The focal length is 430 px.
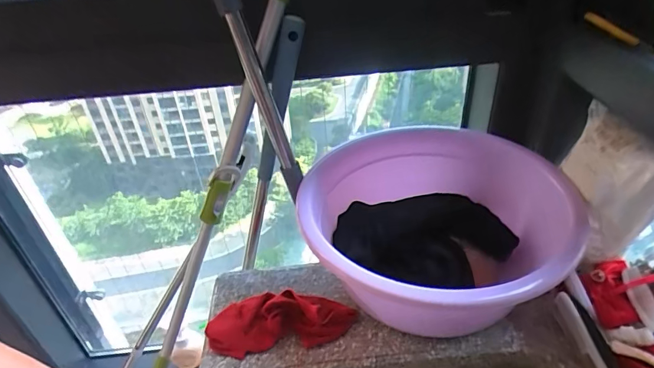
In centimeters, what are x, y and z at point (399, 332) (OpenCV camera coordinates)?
(10.4, 21.4, 61.7)

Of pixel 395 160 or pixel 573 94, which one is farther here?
pixel 395 160

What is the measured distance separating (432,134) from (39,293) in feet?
3.27

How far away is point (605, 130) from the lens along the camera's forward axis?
0.57m

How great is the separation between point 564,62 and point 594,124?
97mm

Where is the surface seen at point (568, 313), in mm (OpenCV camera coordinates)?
(333, 179, 593)

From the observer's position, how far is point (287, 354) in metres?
0.61

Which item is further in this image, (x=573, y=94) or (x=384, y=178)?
(x=384, y=178)

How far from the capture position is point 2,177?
1.00m

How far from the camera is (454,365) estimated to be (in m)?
0.60

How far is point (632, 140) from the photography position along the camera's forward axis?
544 millimetres

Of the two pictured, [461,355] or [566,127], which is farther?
[566,127]

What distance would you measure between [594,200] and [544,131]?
0.593 feet

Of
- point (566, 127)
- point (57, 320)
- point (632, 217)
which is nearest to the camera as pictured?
point (632, 217)

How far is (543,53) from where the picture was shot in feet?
2.12

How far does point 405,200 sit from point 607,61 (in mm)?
351

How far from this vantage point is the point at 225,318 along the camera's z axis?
0.63 meters

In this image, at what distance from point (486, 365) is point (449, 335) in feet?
0.24

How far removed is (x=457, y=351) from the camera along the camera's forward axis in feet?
1.95

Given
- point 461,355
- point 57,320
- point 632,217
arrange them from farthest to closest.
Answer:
point 57,320 > point 461,355 > point 632,217

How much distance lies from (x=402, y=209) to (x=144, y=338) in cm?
71.4

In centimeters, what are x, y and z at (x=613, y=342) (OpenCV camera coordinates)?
(34.3, 18.9, 51.4)

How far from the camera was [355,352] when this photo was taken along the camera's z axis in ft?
1.97
